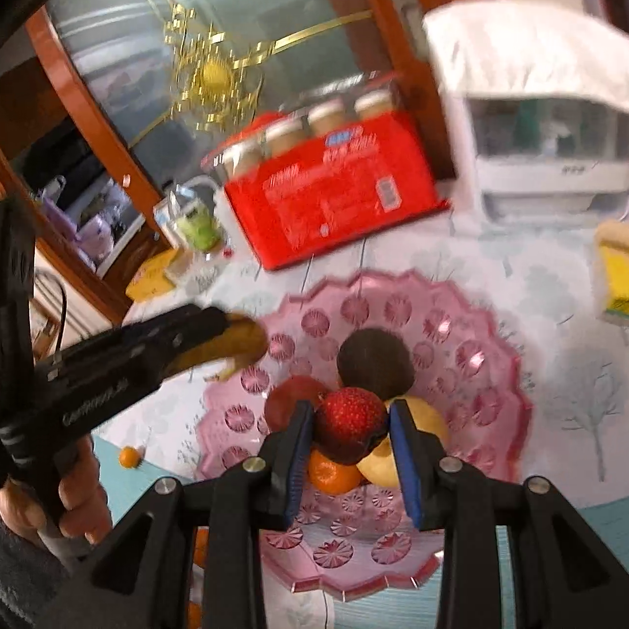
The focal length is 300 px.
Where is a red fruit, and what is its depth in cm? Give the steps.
Position in the image: (350, 420)
Edges: (323, 400), (373, 447)
Size in pixels = sqrt((373 - 323)^2 + (447 - 400)^2) = 69 px
True size: about 2.9 cm
Depth = focal length * true size / size in pixels = 300 * 2.9 / 69 = 12.6 cm
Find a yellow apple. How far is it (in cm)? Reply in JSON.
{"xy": [378, 466], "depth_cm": 19.1}
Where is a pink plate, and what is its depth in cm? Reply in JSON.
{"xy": [353, 544], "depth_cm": 17.5}
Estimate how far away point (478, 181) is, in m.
0.291
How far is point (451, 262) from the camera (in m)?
0.350
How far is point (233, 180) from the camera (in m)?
0.361
